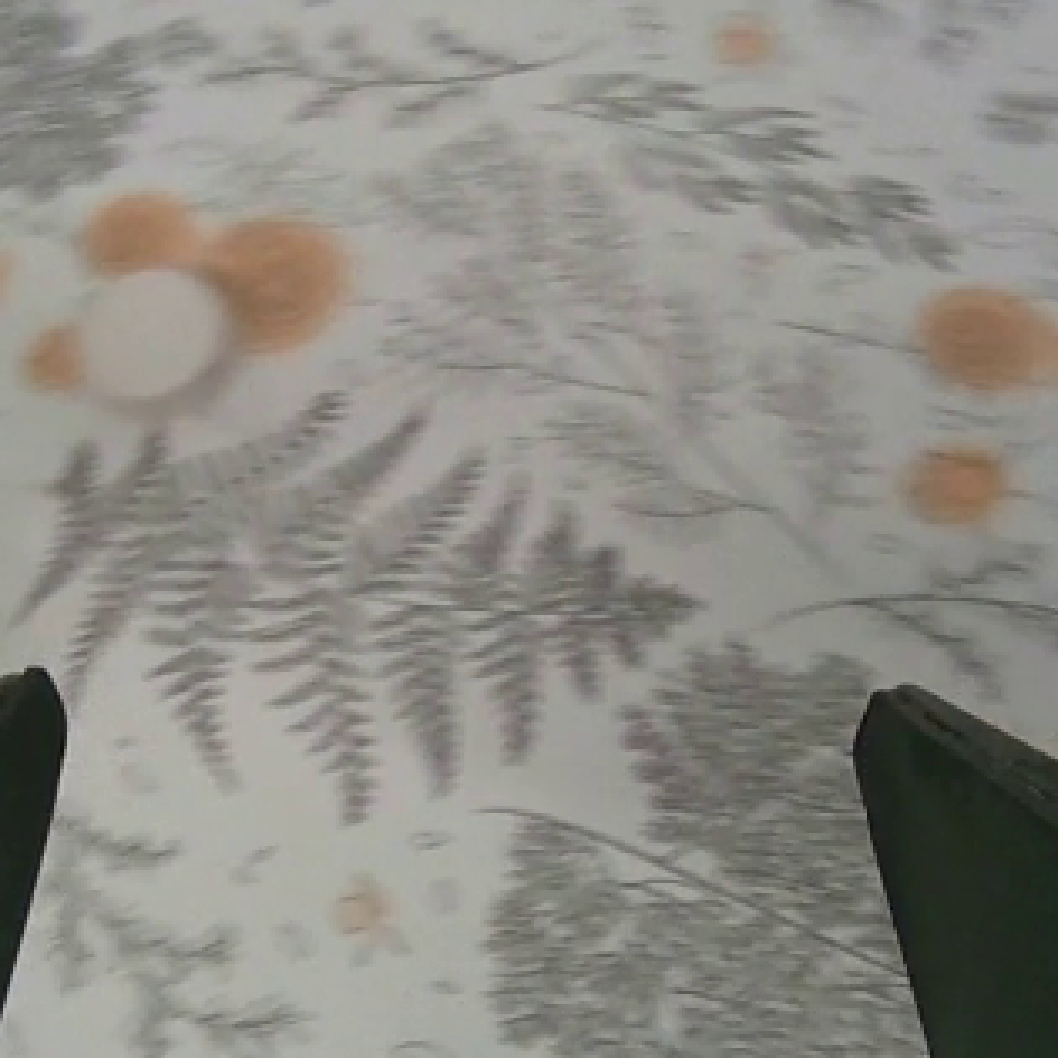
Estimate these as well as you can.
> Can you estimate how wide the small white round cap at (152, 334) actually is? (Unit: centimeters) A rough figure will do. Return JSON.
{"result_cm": 4}
